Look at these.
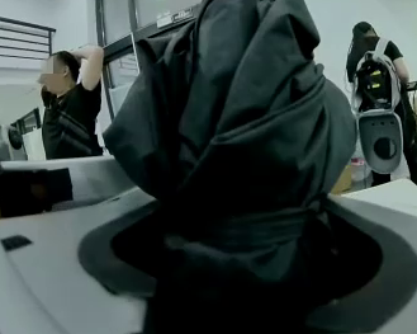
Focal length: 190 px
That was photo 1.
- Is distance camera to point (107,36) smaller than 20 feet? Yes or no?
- yes
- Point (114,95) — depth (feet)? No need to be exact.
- 12 feet
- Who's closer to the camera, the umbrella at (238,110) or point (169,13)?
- the umbrella at (238,110)
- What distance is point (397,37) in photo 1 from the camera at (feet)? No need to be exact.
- 4 feet
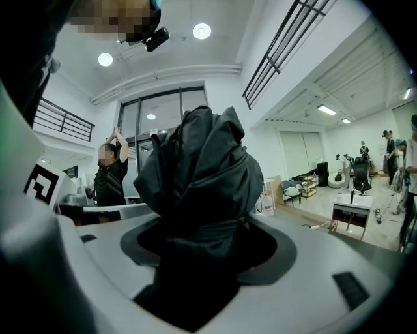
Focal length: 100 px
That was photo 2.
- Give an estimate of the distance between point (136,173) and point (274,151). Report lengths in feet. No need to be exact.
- 15 feet
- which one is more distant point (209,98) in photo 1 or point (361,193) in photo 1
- point (361,193) in photo 1
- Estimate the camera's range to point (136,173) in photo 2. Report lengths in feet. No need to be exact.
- 10 feet
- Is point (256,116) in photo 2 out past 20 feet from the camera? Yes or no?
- no
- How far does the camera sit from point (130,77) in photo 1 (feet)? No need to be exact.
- 11 feet
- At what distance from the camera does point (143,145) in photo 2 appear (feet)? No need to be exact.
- 10 feet
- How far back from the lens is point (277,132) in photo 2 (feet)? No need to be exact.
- 10 feet
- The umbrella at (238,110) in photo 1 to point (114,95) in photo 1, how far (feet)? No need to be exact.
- 14 feet
